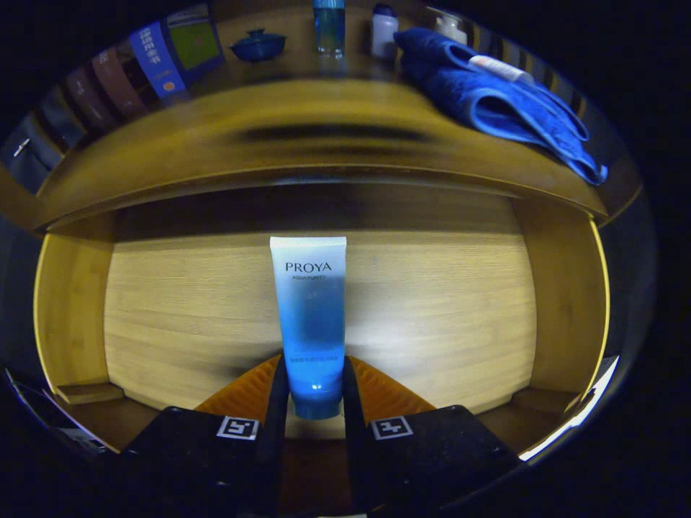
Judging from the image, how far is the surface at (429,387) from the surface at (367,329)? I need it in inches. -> Somewhere around 3.5in.
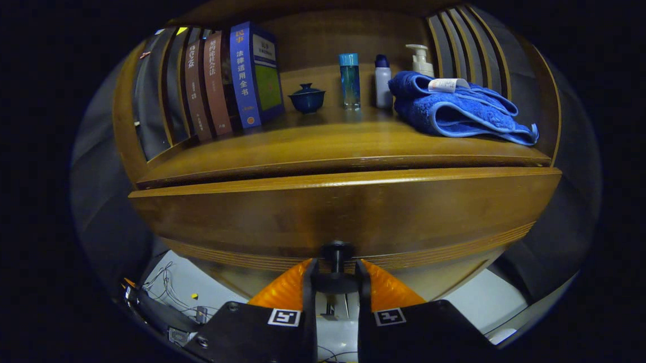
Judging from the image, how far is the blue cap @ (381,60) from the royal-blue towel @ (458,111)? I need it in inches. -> Somewhere around 10.4in.
